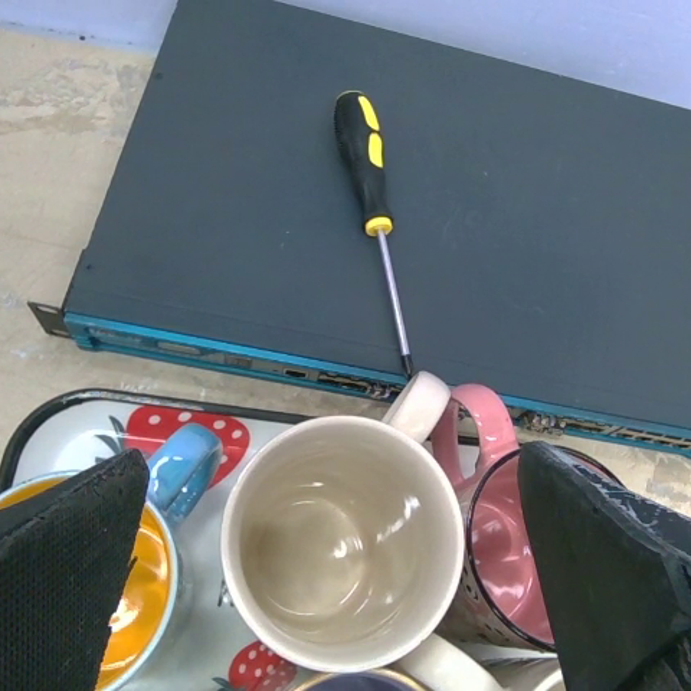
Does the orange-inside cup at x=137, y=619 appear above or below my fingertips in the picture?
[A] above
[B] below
[B] below
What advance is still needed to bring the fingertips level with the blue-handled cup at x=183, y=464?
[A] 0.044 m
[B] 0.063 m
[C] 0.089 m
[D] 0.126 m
[B] 0.063 m
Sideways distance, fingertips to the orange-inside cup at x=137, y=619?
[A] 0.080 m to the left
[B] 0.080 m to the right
[A] 0.080 m to the left
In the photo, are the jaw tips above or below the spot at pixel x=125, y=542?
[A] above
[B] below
[A] above
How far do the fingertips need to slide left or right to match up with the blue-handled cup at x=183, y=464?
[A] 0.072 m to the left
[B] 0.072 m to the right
[A] 0.072 m to the left
